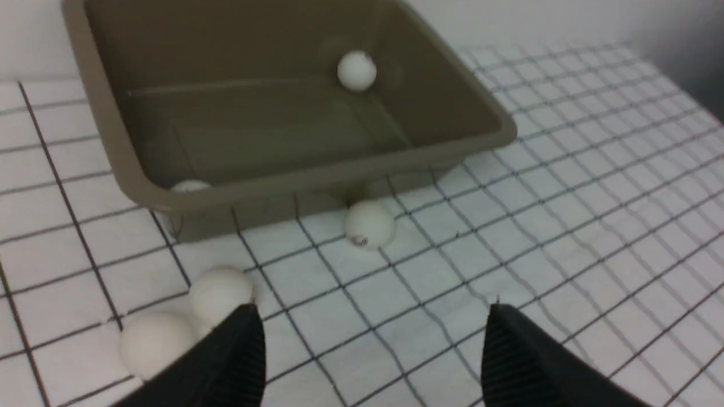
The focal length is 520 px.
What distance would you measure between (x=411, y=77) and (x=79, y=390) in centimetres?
35.2

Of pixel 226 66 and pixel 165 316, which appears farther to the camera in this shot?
pixel 226 66

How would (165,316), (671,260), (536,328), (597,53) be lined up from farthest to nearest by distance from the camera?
(597,53) > (671,260) > (165,316) > (536,328)

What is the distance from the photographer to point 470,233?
1.346 ft

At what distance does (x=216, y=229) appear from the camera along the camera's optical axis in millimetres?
318

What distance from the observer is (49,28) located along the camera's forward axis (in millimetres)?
363

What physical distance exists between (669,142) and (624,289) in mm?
273

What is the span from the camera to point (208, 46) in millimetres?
398

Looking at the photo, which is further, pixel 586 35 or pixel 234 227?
pixel 586 35

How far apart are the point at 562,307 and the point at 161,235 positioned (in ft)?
0.957

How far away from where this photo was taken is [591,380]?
83 mm

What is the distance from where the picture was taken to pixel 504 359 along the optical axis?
103mm

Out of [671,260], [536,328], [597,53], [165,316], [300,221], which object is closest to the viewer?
[536,328]

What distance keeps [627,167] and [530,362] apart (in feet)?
1.723

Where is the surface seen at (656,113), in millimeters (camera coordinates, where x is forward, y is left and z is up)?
(646, -364, 112)

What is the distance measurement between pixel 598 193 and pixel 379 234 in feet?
0.839

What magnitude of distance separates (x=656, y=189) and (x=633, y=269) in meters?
0.135

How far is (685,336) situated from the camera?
0.423 meters

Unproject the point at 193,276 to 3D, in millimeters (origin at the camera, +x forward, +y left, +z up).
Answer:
(308, 100, -44)

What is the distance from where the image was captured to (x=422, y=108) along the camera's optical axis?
0.464 meters

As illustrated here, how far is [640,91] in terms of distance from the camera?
66.8 centimetres

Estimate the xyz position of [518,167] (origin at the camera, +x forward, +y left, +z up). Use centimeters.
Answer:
(48.4, -14.6, 3.3)

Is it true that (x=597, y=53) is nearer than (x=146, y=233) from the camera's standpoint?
No
